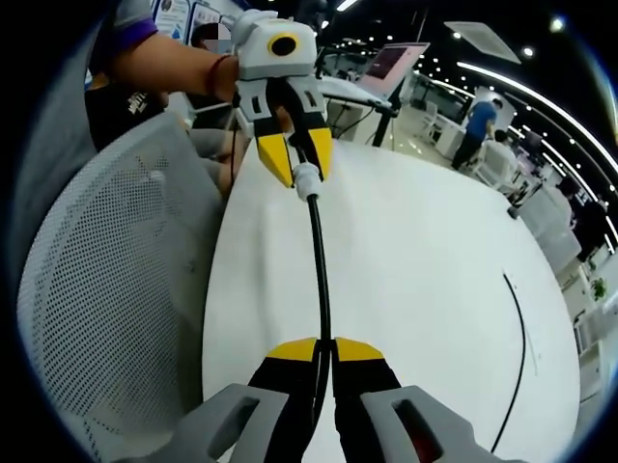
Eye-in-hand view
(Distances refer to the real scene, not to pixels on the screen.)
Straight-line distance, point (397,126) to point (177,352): four hundred seventy-nine centimetres.
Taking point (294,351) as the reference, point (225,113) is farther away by ninety-three centimetres.
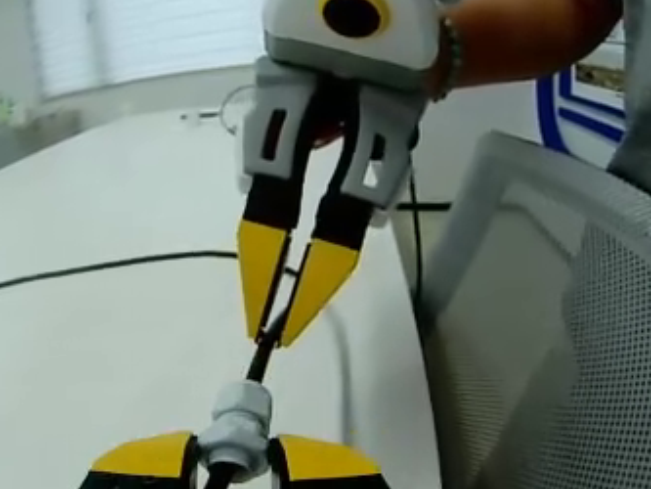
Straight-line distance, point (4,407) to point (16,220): fifty-four centimetres.
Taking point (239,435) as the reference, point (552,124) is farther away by one hundred eighty-six centimetres.
